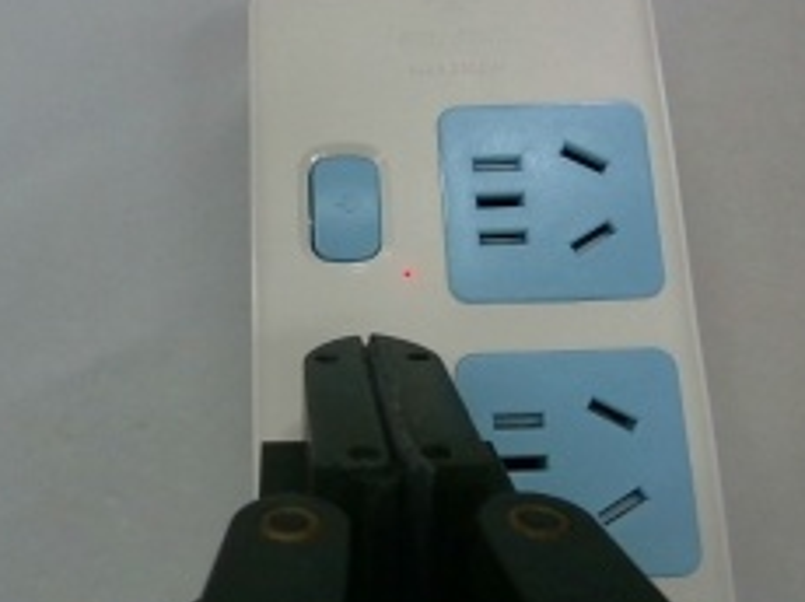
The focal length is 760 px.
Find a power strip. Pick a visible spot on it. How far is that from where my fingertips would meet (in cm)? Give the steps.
Where the fingertips would meet: pixel (369, 397), depth ≈ 11.4 cm
Power strip: pixel (470, 232), depth ≈ 12.6 cm
Ahead = object depth − fingertip depth = 12.6 − 11.4 = 1.2 cm
Right of the fingertips ≈ 1.8 cm
Down from the fingertips ≈ -2.6 cm
Distance = √(ahead² + right² + down²) = √(1.2² + 1.8² + (-2.6)²) = 3.4 cm
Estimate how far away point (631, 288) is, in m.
0.123
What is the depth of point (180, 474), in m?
0.147
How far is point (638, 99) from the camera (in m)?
0.130
